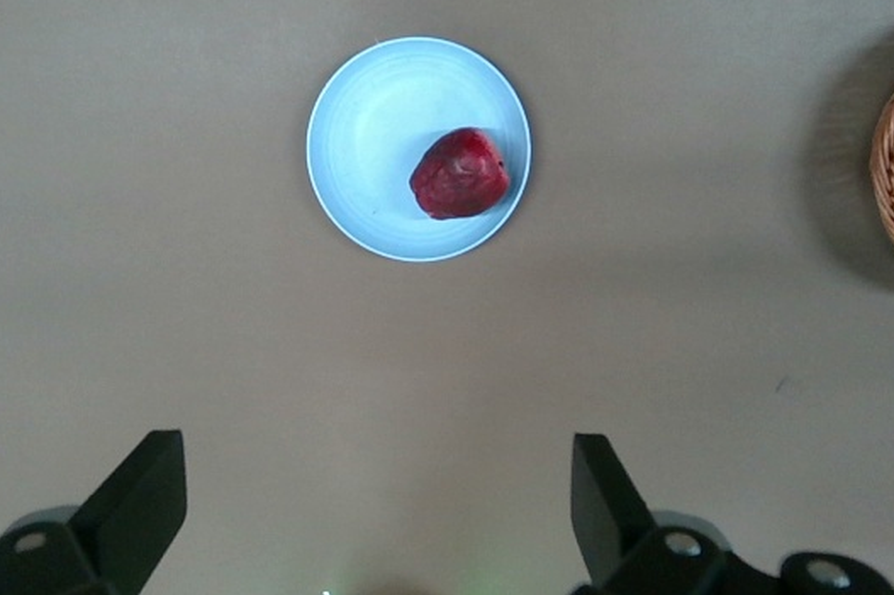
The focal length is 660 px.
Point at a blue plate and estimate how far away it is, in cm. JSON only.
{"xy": [382, 122], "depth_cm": 59.5}
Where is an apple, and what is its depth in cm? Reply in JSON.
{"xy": [458, 175], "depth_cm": 54.1}
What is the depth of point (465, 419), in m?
0.656
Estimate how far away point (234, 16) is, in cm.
58.8
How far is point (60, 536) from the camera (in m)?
0.108
